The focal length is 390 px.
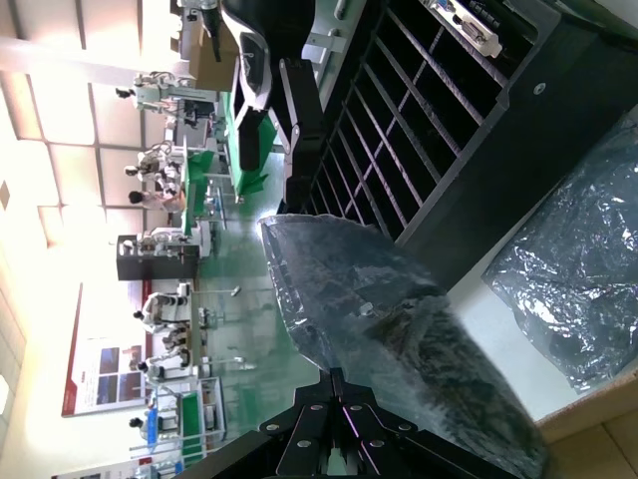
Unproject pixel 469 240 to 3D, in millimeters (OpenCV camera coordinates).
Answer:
(187, 4, 478)

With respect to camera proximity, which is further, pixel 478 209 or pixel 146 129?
pixel 146 129

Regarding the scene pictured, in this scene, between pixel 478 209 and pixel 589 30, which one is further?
pixel 478 209

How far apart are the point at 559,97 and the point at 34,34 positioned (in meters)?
7.38

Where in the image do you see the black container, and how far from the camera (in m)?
(439, 131), 0.440 m

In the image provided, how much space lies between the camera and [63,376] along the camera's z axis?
721.4cm

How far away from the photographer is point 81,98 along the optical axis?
649.2 cm

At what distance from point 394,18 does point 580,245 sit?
357 mm

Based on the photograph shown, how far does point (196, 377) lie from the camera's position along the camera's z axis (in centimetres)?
688.9

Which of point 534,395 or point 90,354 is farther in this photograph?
point 90,354

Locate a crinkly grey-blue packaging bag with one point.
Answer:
(389, 310)

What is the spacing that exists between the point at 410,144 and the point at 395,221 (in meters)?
0.10

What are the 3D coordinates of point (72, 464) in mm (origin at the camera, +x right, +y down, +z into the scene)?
(-4044, 3756, 6408)

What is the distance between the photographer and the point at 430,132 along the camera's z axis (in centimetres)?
48.8

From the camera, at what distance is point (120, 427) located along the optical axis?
22.725 feet

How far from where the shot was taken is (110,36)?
5.83 meters

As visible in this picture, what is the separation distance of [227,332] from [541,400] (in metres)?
6.04

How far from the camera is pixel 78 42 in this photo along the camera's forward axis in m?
5.81

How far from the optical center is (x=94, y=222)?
8877mm
